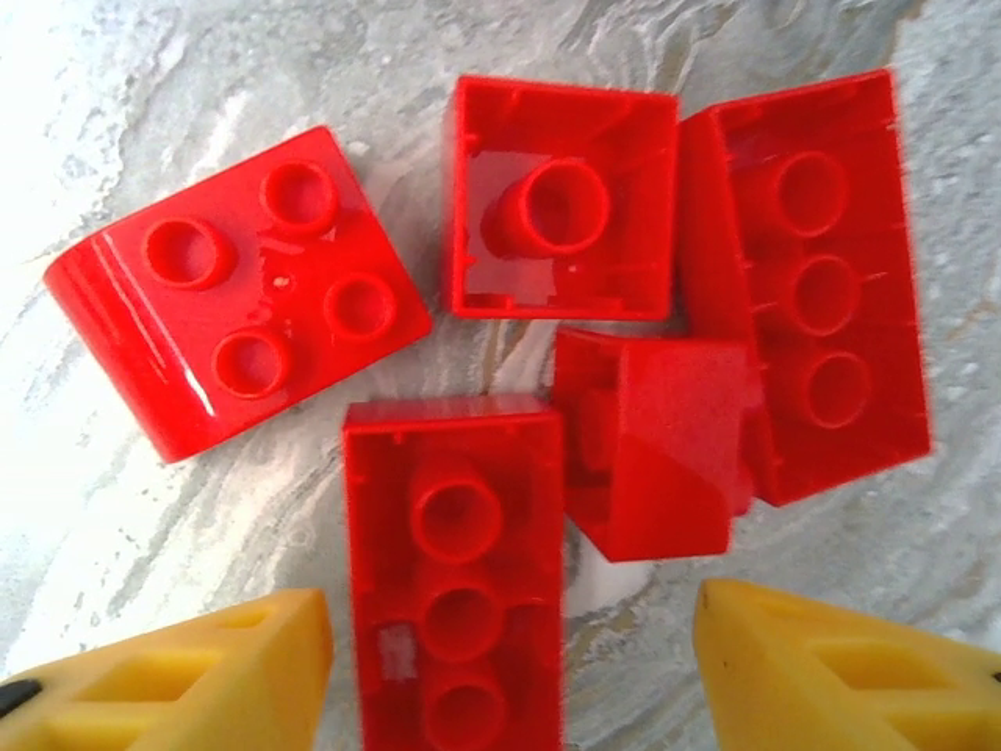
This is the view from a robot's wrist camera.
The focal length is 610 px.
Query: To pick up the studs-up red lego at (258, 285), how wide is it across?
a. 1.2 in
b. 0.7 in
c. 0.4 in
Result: a
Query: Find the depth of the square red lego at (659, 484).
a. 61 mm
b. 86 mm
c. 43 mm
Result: b
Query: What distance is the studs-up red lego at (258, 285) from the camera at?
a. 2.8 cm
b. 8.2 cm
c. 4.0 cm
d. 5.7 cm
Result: b
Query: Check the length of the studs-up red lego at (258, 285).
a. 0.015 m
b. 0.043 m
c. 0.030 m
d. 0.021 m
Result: b
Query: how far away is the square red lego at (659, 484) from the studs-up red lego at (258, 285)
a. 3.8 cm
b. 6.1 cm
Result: b
